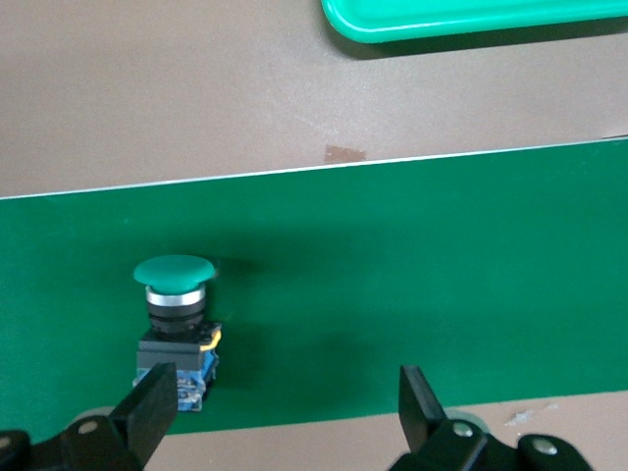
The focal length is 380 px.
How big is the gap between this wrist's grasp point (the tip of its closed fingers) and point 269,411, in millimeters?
78

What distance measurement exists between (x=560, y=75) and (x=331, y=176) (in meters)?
0.19

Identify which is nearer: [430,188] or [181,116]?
[430,188]

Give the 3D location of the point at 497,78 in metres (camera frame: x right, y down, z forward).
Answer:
(0.126, -0.111, 0.262)

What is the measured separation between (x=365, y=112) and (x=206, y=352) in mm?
187

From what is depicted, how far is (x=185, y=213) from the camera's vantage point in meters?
0.21

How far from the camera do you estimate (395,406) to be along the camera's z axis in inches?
8.89

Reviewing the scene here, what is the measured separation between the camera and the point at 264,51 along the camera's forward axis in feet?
0.84

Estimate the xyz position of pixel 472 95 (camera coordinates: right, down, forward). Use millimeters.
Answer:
(109, -99, 264)

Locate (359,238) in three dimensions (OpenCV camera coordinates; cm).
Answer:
(2.4, 0.1, 20.9)

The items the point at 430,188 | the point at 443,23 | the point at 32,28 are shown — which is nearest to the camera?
the point at 430,188

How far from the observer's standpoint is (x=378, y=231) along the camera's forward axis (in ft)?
0.68

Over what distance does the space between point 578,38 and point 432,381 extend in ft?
0.82

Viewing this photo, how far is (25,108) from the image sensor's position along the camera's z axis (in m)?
0.26

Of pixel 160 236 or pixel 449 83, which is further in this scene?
pixel 449 83

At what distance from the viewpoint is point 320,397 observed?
225 millimetres

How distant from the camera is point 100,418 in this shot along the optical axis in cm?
11.1

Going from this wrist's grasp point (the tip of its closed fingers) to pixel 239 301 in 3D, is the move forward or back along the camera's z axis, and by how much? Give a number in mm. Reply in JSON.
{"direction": "forward", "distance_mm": 51}

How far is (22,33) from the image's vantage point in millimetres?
254

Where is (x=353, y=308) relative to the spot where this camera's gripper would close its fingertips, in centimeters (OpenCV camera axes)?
(3.2, -1.9, 5.2)

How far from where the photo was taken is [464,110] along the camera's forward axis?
10.47 inches

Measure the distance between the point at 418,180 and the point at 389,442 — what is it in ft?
0.74

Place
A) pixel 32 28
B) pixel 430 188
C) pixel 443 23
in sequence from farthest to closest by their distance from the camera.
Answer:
pixel 32 28
pixel 443 23
pixel 430 188

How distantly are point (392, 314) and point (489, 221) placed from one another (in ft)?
0.24

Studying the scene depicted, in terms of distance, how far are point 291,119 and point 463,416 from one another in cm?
27.1

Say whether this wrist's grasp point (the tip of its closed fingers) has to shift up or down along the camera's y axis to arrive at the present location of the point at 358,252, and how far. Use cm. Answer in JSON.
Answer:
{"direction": "up", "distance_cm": 5.1}
